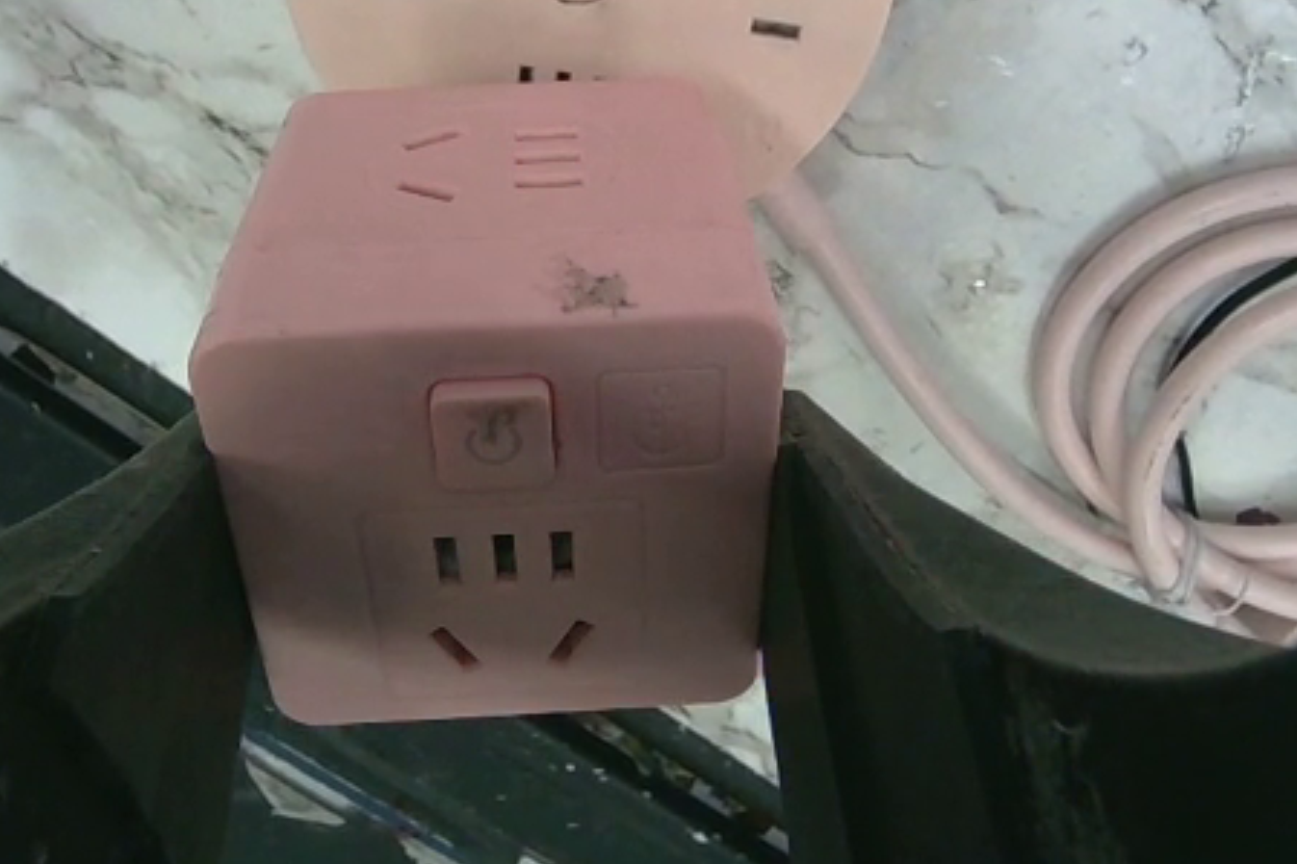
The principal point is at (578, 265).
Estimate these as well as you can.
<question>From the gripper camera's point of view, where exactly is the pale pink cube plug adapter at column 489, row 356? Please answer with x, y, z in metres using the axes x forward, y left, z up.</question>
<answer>(0.110, 0.009, -0.009)</answer>
